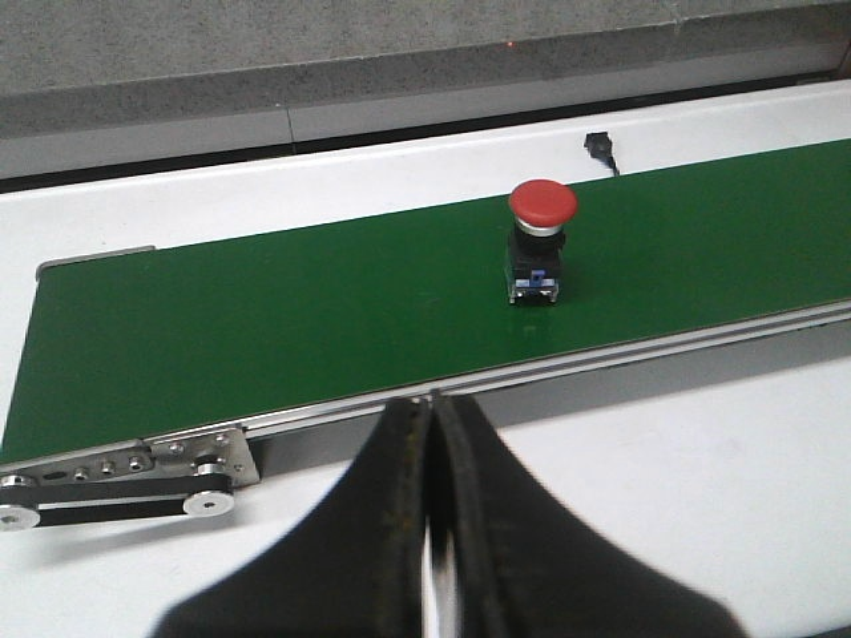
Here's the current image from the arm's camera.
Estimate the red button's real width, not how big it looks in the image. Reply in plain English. That'd be about 3.7 cm.
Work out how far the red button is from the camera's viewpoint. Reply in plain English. Approximately 36.1 cm.
